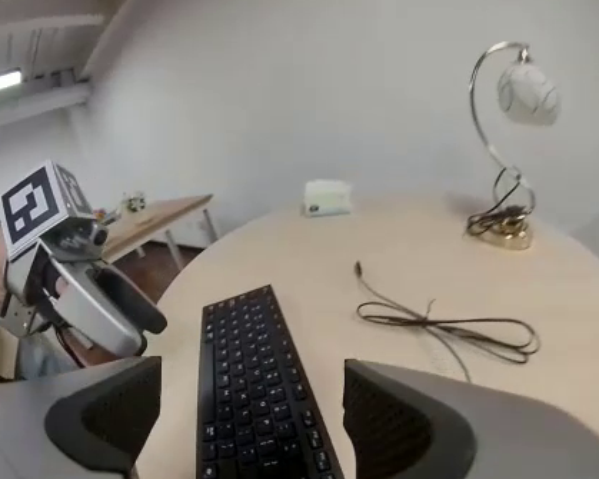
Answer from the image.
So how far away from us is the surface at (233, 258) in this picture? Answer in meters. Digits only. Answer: 0.484
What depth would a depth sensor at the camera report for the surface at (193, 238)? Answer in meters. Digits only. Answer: 2.273
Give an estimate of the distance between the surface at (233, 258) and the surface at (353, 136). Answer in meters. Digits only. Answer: 0.936
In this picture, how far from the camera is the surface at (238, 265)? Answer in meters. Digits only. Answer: 0.450
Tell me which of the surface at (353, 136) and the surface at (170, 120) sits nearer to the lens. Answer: surface at (353, 136)
